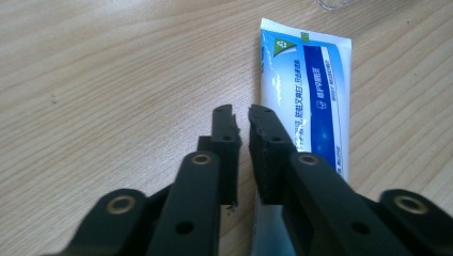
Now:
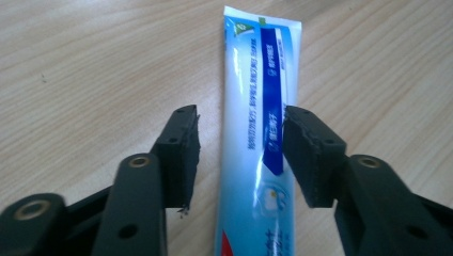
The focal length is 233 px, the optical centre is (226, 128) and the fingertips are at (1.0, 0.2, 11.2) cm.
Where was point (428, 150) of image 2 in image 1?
out of view
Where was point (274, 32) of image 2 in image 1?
[319, 51]
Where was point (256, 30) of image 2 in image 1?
[299, 48]
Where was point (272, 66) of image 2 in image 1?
[321, 96]
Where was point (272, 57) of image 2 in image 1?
[321, 84]
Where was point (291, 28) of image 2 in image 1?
[339, 46]
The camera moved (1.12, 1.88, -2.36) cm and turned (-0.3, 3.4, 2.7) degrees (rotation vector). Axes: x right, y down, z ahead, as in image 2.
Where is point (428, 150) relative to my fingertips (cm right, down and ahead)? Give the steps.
In image 1: out of view, so can't triangulate
Estimated depth ~ 16.2 cm
Right of the camera ~ 14.3 cm
Down from the camera ~ 1.6 cm
From the fingertips = (right, down, depth) - fingertips = (14.3, 1.6, 16.2) - (1.0, 0.2, 11.2) = (13.3, 1.4, 5.0) cm
Would the fingertips close on that exact spot? no
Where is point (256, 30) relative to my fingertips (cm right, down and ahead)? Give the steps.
In image 1: (299, 48)
Lens distortion: small
Corrected for the turn = (299, 48) rotated by (0.3, -3.4, -2.7) degrees = (280, 45)
Shift in x = 280 - 256 = 24 px
Pixels from centre = 280 - 226 = 54 px
Depth = (focal length * move right - pixels from centre * move ahead) / shift = (233 * 1.12 - 54 * (-2.36)) / 24 = (260.96 - (-127.44)) / 24 = 388.4 / 24 = 16.2 cm
Right of the camera = (x - centre x) * depth / focal length = (256 - 226) * 16.2 / 233 = 2.1 cm
Down from the camera = (y - centre y) * depth / focal length = (30 - 128) * 16.2 / 233 = -6.8 cm
From the fingertips = (right, down, depth) - fingertips = (2.1, -6.8, 16.2) - (1.0, 0.2, 11.2) = (1.1, -7.0, 5.0) cm
Would the fingertips close on that exact spot? no
